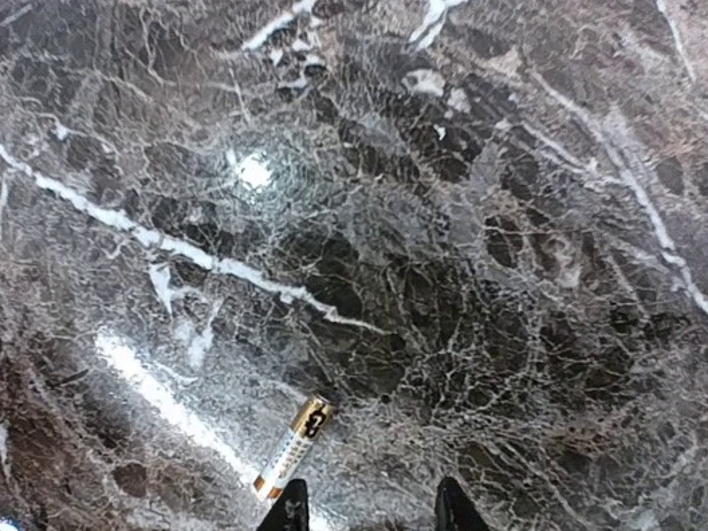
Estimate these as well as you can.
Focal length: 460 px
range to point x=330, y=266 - 17 centimetres
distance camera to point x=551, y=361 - 16 centimetres
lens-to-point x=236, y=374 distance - 16 centimetres
